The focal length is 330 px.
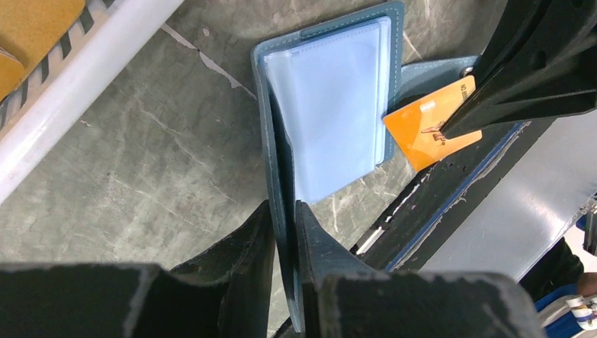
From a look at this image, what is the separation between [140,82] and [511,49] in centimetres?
17.6

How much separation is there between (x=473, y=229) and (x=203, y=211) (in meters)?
0.324

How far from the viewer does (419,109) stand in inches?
7.79

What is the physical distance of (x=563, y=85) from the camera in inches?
6.78

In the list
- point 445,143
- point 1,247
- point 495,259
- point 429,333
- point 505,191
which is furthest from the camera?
point 495,259

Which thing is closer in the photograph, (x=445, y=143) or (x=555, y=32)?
(x=555, y=32)

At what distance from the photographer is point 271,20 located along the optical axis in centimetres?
14.2

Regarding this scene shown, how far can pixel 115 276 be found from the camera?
3.3cm

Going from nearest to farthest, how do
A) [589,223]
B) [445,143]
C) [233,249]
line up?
[233,249] < [445,143] < [589,223]

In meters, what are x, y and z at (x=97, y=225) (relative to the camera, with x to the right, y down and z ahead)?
(-0.093, 0.026, 0.152)

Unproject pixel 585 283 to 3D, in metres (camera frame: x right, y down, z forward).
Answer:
(0.777, 0.310, 0.882)

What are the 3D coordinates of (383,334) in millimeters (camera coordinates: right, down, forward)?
(8, 15, 30)

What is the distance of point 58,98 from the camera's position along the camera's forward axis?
0.083 metres

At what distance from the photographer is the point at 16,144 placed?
0.084 metres

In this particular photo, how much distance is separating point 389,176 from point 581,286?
99.4 cm

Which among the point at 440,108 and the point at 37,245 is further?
the point at 440,108

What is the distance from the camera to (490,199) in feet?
1.167

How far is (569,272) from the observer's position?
36.39 inches

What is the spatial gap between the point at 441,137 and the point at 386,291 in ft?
0.699

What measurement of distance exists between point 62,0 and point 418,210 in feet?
0.918

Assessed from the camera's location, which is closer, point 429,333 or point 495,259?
point 429,333

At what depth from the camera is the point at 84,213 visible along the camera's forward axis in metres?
0.145
